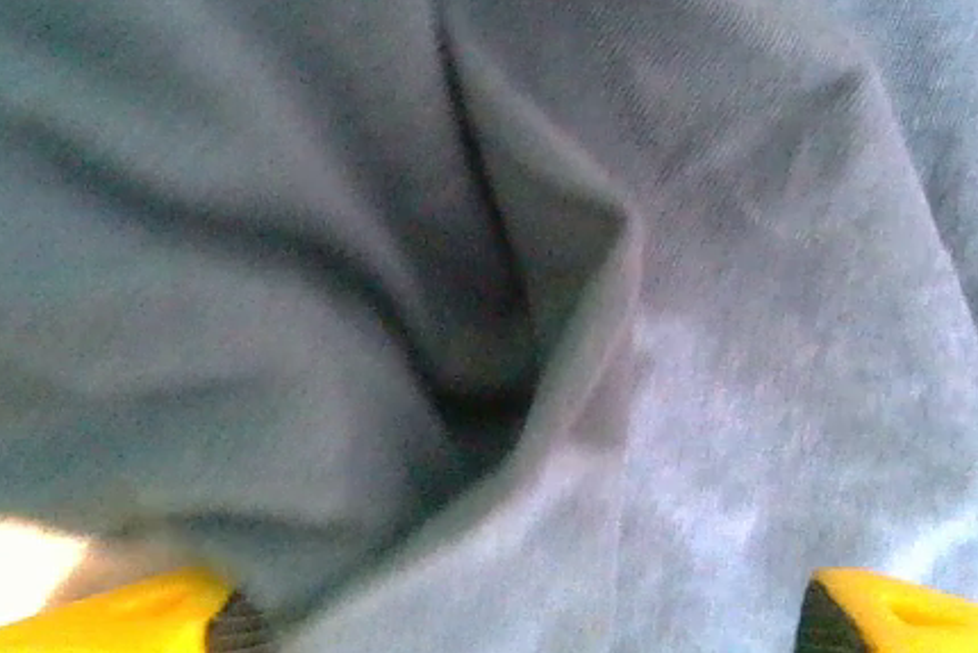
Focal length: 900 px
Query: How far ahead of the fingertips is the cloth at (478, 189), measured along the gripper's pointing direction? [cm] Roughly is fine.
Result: Approx. 4 cm.
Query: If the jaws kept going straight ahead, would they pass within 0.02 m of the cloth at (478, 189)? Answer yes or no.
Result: no
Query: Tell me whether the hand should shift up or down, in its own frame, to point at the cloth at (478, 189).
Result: Up.
